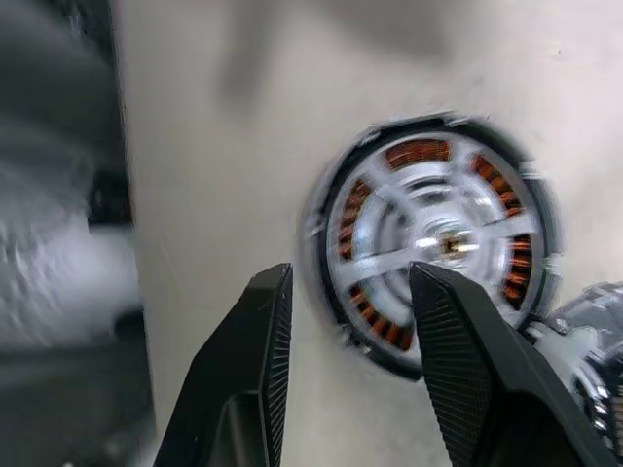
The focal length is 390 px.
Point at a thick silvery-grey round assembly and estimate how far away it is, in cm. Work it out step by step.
Position in the image: (492, 208)
Opposite edges: (317, 291), (539, 180)
Size in pixels = sqrt((539 - 317)**2 + (291 - 180)**2) = 248 px
Physical size ~ 9.5 cm
Depth = focal length * physical size / size in pixels = 390 * 9.5 / 248 = 14.9 cm
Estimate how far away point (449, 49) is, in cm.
16.4
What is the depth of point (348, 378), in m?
0.138
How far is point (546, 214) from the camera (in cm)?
14.3
